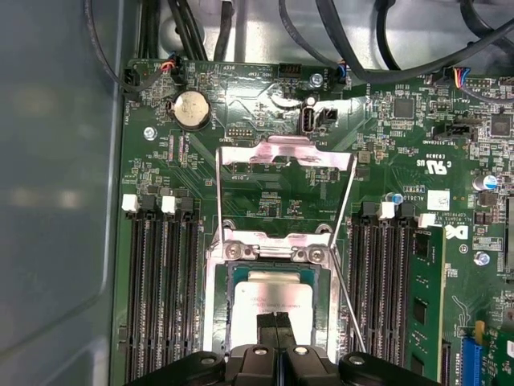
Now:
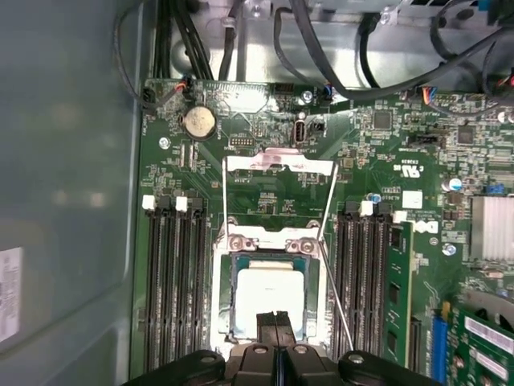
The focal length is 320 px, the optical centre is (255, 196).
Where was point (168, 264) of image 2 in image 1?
[153, 274]
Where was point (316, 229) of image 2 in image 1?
[328, 235]
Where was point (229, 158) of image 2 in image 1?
[224, 148]
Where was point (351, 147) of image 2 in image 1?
[367, 139]
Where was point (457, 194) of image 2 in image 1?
[491, 194]
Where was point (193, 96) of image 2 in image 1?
[184, 79]
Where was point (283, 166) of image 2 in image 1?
[288, 161]
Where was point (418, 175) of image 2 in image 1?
[445, 172]
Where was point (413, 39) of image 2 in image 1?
[438, 15]
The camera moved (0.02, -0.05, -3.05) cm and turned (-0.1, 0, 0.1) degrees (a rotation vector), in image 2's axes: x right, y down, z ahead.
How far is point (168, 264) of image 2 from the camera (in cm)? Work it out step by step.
Same point in image 1: (153, 274)
Lens distortion: small
Corrected for the turn = (153, 274) rotated by (0.1, 0, -0.1) degrees = (153, 274)
Disparity in x = 153 - 168 = -15 px
Pixels from centre = 153 - 255 = -102 px
Depth = (focal length * move right - pixels from centre * move ahead) / disparity = (320 * 0.02 - (-102) * (-3.05)) / (-15) = (6.4 - 311.1) / (-15) = -304.7 / (-15) = 20.3 cm
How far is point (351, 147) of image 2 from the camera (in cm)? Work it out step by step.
Same point in image 1: (367, 139)
Lens distortion: small
Corrected for the turn = (367, 139) rotated by (0.1, 0, -0.1) degrees = (367, 138)
Disparity in x = 367 - 351 = 16 px
Pixels from centre = 367 - 255 = 112 px
Depth = (focal length * move right - pixels from centre * move ahead) / disparity = (320 * 0.02 - 112 * (-3.05)) / 16 = (6.4 - (-341.6)) / 16 = 348 / 16 = 21.8 cm
